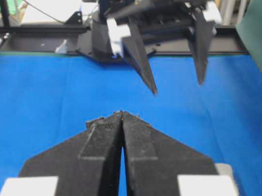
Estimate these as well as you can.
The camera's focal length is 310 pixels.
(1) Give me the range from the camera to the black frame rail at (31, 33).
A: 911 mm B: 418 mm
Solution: A
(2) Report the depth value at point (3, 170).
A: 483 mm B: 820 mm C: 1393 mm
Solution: A
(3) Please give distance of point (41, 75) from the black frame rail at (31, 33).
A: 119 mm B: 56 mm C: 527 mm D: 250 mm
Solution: D
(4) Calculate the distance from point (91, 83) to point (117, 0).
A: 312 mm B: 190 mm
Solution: B
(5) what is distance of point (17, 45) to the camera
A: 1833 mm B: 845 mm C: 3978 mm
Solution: B
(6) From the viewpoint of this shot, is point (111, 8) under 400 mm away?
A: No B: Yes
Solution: A
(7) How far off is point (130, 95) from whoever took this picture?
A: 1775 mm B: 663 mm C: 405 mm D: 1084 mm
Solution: B
